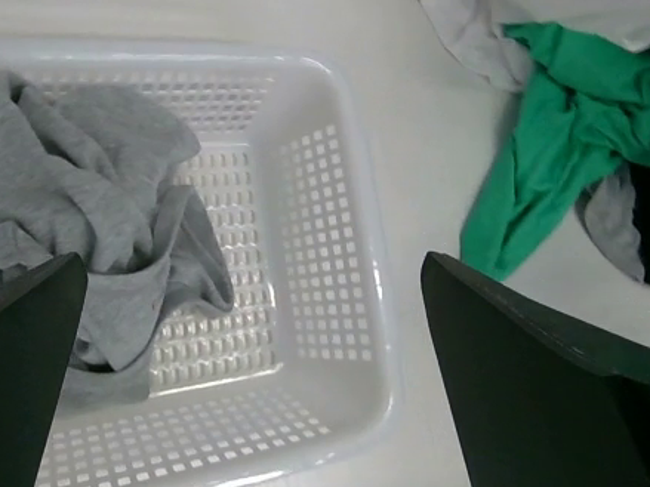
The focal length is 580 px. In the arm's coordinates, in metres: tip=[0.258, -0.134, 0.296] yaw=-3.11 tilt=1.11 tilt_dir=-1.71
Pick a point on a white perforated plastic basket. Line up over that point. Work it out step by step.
White perforated plastic basket: pixel (270, 390)
Spot straight below the gripper: (144, 290)
Gap right in the image ≈ 0.106 m
Gap up in the image ≈ -0.067 m
Image right, in the arm's axes = (cos(yaw), sin(yaw)) = (cos(-3.11), sin(-3.11)) = (-1.000, -0.032)
Image up, in the arm's axes = (-sin(yaw), cos(yaw)) = (0.032, -1.000)
Move = gap right × image right + gap up × image up = 0.106 × (-1.000, -0.032) + (-0.067) × (0.032, -1.000) = (-0.108, 0.064) m
Target = tip + move = (0.258, -0.134) + (-0.108, 0.064) = (0.150, -0.070) m
Length of the move = √((-0.108)² + 0.064²) = 0.126 m
Lined up already (within 0.02 m)? 0.126 ≥ 0.02, so no
